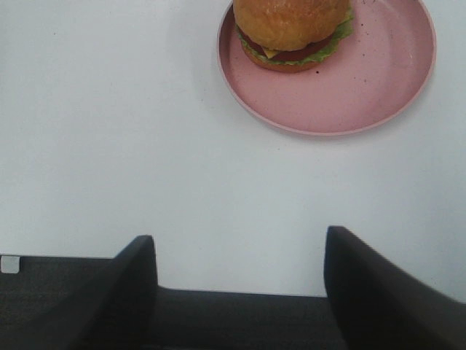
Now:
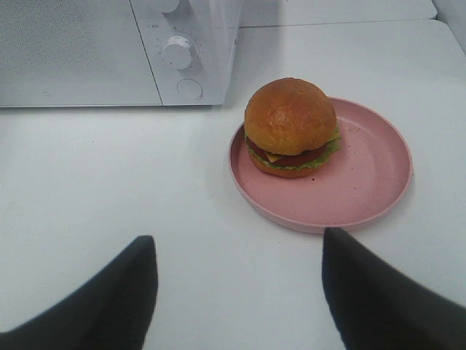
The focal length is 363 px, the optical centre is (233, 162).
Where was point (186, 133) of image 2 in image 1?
[164, 16]
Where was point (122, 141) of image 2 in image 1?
[88, 32]
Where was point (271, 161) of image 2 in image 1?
[269, 57]
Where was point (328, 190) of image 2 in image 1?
[334, 85]
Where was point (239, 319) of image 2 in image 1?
[240, 232]
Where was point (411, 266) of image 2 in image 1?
[420, 169]
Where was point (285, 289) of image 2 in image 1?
[286, 200]
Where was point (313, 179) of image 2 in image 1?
[317, 71]
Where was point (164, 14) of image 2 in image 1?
out of view
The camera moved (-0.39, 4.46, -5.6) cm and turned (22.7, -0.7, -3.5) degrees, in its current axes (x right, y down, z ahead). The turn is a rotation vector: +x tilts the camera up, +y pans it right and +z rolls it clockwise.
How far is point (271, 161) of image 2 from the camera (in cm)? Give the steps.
Same point in image 1: (269, 57)
Lens distortion: small
With the camera's turn undone = (269, 57) rotated by (-22.7, 0.7, 3.5) degrees = (274, 206)
Parallax in y = 206 − 161 = 45 px
Pixels from centre = 206 − 162 = 44 px
Depth = (focal length × move down − pixels from centre × move ahead) ÷ parallax = (363 × 4.46 − 44 × (-5.6)) ÷ 45 = (1618.98 − (-246.4)) ÷ 45 = 1865.38 ÷ 45 = 41.5 cm
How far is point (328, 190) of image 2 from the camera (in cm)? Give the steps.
Same point in image 1: (334, 85)
Lens distortion: small
With the camera's turn undone = (334, 85) rotated by (-22.7, 0.7, 3.5) degrees = (339, 237)
Parallax in y = 237 − 190 = 47 px
Pixels from centre = 237 − 162 = 75 px
Depth = (focal length × move down − pixels from centre × move ahead) ÷ parallax = (363 × 4.46 − 75 × (-5.6)) ÷ 47 = (1618.98 − (-420)) ÷ 47 = 2038.98 ÷ 47 = 43.4 cm
